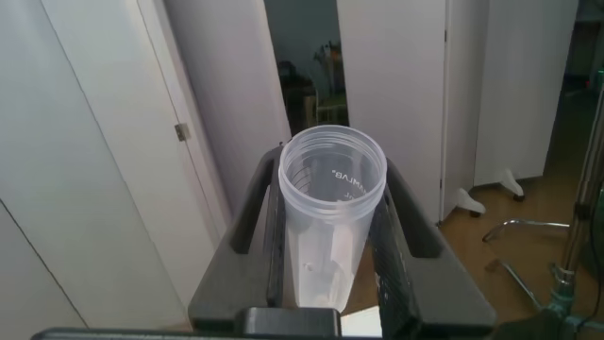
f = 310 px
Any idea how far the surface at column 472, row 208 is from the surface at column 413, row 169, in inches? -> Somewhere around 17.6 in.
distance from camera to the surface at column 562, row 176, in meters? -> 1.716 m.
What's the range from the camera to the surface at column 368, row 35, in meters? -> Depth: 1.169 m.
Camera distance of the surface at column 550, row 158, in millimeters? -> Roughly 1890 mm.
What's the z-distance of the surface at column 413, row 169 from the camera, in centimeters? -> 140.1 cm or so.
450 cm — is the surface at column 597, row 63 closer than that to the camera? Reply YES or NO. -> YES
